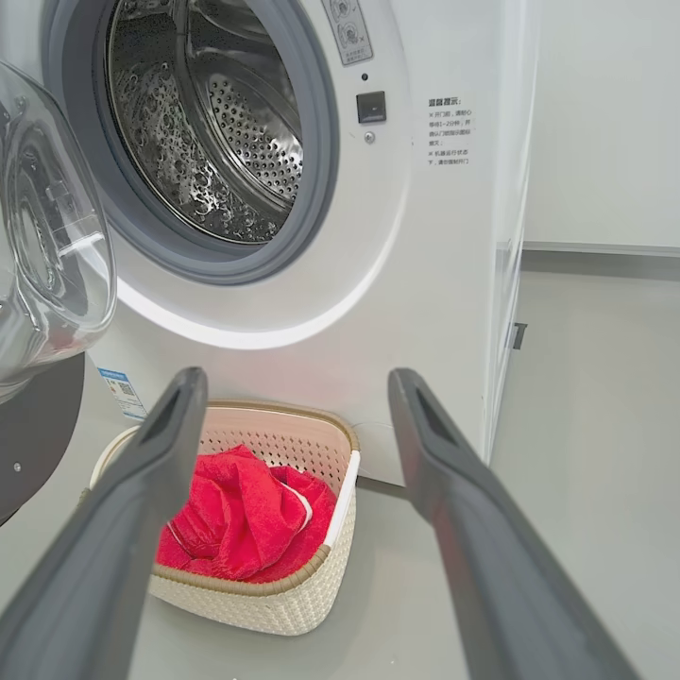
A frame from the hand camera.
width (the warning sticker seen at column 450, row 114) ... 1.4 inches
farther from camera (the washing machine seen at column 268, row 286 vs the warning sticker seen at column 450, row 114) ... The washing machine
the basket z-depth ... 25.1 inches
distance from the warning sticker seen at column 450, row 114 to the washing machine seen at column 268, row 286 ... 10.6 inches
